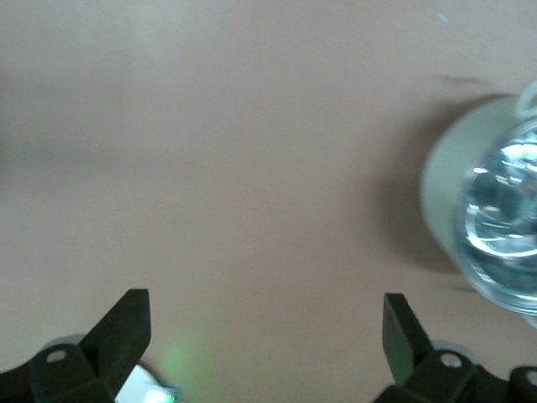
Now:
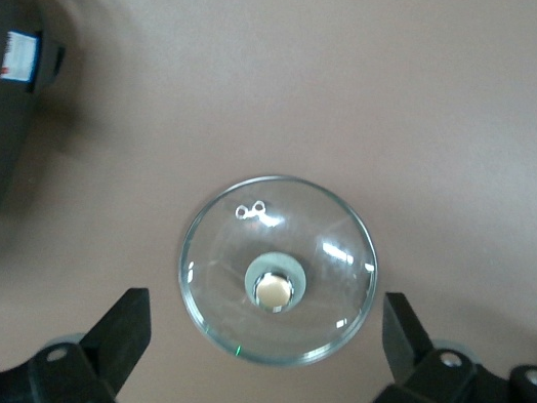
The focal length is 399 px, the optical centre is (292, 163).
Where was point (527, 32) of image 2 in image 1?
out of view
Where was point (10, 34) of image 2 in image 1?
out of view
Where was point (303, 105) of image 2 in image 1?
out of view
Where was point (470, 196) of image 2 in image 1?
[284, 4]
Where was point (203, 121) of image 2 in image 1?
[37, 20]
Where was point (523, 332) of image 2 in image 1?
[377, 115]
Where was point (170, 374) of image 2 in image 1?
[106, 241]
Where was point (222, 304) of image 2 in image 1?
[119, 171]
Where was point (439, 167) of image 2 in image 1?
out of view
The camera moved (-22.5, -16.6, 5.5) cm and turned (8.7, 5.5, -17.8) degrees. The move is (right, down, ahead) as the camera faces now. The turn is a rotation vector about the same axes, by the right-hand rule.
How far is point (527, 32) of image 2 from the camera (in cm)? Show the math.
Match in image 1: out of view, so can't triangulate
Estimated depth ≈ 45.8 cm
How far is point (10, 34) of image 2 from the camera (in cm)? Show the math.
Match in image 1: out of view, so can't triangulate
Estimated depth ≈ 35.1 cm
